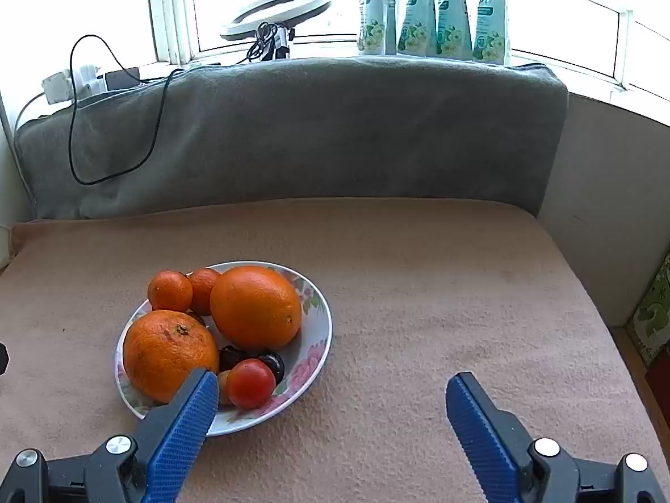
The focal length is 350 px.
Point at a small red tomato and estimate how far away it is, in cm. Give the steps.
Location: (252, 381)
Edges: (233, 367), (266, 401)
Size in the image = √((266 - 233)² + (401 - 367)²) = 47 px
Physical size ≈ 3.0 cm
Depth = focal length × physical size / size in the image = 350 × 3.0 / 47 = 22.3 cm
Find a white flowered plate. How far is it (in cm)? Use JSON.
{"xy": [305, 353], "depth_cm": 25.1}
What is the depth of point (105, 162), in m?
0.398
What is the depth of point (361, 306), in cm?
31.1
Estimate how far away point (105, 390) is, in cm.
24.8
